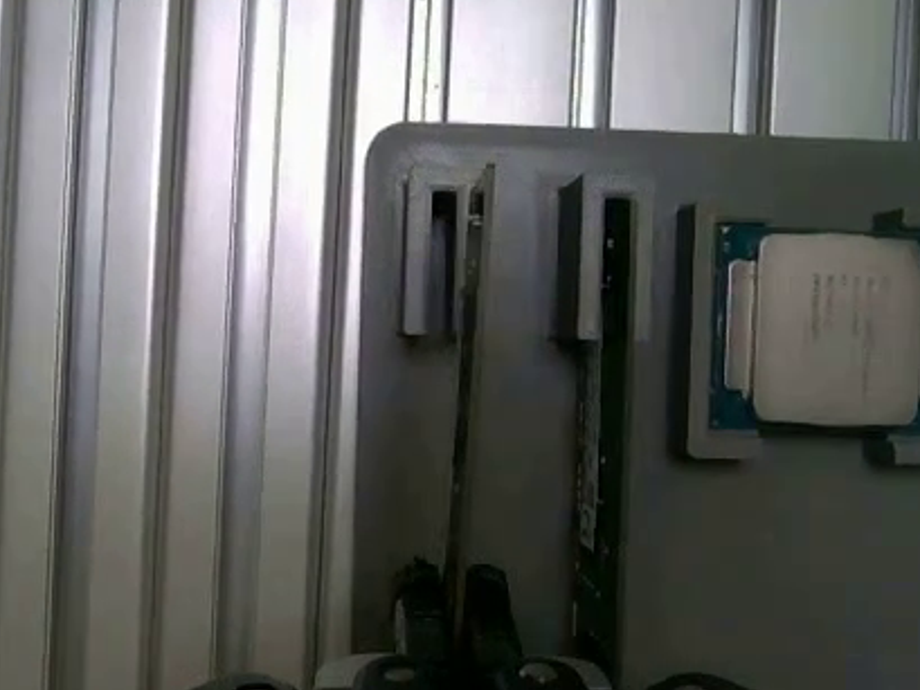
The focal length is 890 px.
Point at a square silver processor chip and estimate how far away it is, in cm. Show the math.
Position in the image: (835, 313)
Opposite edges: (837, 234), (837, 425)
Size in the image = 425 - 234 = 191 px
Physical size ≈ 4.1 cm
Distance = focal length * physical size / size in the image = 890 * 4.1 / 191 = 19.1 cm
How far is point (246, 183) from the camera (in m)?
0.21
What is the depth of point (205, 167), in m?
0.21
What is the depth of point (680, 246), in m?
0.20
